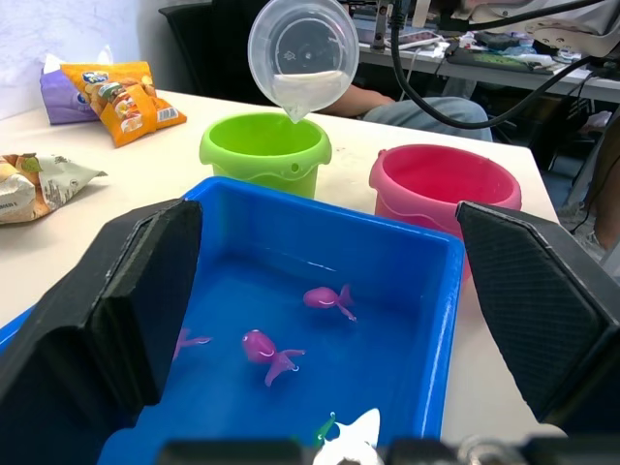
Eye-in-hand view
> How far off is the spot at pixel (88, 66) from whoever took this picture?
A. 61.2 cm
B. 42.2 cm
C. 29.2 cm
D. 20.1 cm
A
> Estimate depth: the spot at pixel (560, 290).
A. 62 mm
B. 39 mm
A
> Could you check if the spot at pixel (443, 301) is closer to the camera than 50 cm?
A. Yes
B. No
A
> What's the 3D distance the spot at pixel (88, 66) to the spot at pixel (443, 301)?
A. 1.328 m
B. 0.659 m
B
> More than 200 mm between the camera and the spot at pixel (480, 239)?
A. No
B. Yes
A
